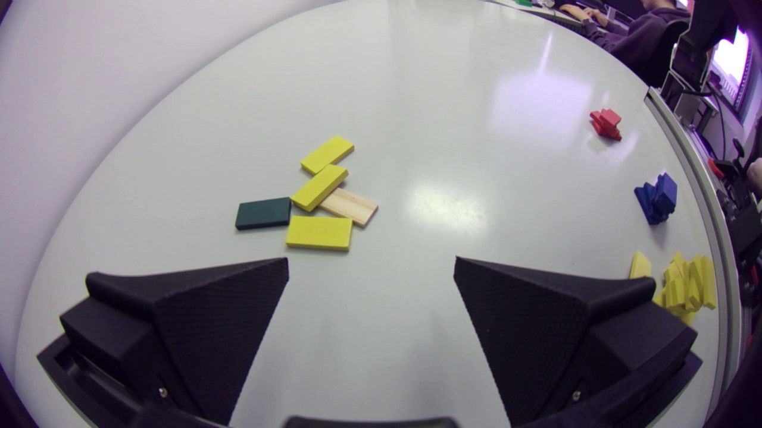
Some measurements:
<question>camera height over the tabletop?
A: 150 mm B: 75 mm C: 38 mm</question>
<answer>A</answer>
